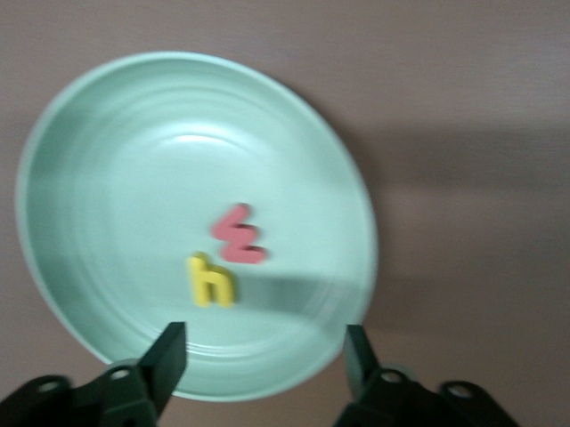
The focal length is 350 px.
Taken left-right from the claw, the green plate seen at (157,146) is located 6 cm to the left.
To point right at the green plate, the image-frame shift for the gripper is up.
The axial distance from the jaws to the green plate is 4 cm.
